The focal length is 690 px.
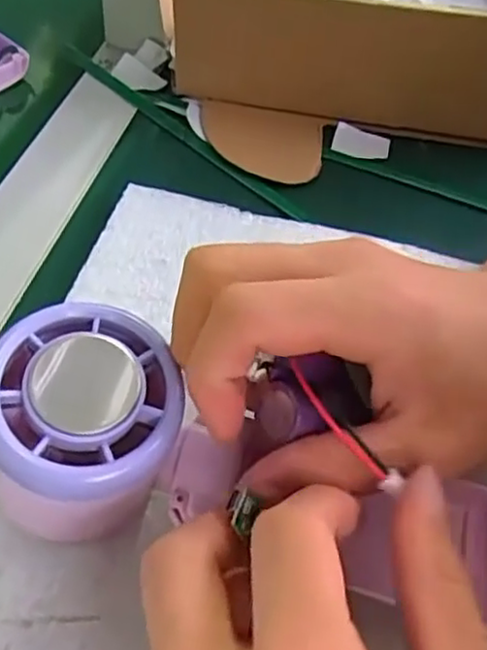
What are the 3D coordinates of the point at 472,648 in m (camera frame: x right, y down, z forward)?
(0.050, 0.070, 0.159)

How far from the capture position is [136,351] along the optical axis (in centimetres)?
20.1

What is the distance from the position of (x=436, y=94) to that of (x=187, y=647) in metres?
0.29

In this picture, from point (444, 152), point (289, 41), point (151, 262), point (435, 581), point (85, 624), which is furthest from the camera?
point (444, 152)

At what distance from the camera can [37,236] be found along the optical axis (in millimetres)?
319

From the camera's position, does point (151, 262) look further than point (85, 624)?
Yes

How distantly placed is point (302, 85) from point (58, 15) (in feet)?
4.71

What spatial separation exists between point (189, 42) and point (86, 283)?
149 mm

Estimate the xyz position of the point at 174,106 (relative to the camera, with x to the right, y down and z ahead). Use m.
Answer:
(-0.038, -0.121, 0.366)

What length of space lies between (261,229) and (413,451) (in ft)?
0.47

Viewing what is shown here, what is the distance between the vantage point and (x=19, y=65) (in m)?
0.38

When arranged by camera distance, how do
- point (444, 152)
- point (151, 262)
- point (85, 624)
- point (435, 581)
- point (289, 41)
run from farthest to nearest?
point (444, 152) → point (289, 41) → point (151, 262) → point (85, 624) → point (435, 581)

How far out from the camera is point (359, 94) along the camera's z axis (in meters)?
0.35

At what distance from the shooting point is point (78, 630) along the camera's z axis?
0.21 m

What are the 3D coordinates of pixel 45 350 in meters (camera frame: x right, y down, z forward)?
(-0.056, 0.007, 0.193)

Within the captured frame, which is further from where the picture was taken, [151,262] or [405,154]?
[405,154]

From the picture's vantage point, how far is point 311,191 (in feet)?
1.11

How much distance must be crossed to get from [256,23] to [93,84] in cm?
10.5

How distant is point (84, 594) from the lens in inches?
8.38

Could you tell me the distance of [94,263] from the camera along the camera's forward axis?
285mm

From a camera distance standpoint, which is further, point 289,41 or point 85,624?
point 289,41

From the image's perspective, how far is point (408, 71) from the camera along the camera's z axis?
13.32 inches
